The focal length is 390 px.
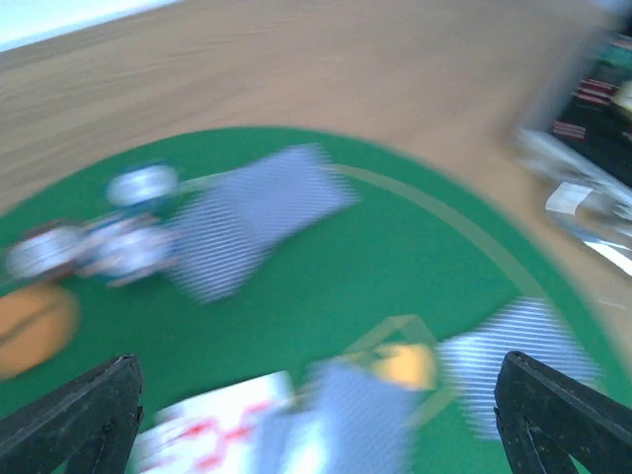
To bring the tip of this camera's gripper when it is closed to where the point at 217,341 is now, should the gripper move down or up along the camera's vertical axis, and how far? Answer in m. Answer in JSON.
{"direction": "down", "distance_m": 0.028}

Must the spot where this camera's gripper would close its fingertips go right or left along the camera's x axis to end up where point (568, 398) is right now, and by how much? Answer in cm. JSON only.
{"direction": "right", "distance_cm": 4.6}

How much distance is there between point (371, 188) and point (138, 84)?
0.702 ft

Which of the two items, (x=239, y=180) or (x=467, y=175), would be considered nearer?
(x=239, y=180)

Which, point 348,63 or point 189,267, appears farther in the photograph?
point 348,63

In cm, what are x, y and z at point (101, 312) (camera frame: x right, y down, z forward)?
(-13.2, 4.4, 23.8)

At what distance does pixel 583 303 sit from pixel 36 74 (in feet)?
1.532

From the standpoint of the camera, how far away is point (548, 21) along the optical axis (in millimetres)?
446

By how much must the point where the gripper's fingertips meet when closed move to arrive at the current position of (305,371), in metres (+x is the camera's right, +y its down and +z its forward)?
(-0.006, 0.046, 0.144)

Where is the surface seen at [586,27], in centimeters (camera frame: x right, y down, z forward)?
(31.8, -25.0, 44.9)

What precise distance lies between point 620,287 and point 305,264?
0.247 m

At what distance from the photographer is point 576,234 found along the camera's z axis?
0.311 m

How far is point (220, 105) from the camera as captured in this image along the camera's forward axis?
0.325 m

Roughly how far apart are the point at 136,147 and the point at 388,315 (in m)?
0.224

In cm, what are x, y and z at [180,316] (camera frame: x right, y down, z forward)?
(-8.5, 4.7, 24.3)

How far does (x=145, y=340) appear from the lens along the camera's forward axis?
0.234 m

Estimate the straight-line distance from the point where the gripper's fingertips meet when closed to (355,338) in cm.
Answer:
16.2

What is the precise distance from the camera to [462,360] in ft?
0.830

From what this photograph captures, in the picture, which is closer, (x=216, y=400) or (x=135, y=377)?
(x=135, y=377)

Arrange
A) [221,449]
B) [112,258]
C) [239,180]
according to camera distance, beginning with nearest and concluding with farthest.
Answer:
[221,449], [112,258], [239,180]

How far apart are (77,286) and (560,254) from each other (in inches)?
13.79

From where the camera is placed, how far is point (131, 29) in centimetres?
35.1

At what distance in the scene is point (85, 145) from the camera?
29.1 cm

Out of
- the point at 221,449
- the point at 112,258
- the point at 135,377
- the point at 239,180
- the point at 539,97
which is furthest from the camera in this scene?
the point at 539,97

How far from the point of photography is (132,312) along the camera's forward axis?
24.0 centimetres

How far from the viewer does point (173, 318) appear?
242 mm

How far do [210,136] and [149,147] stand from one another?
0.154 ft
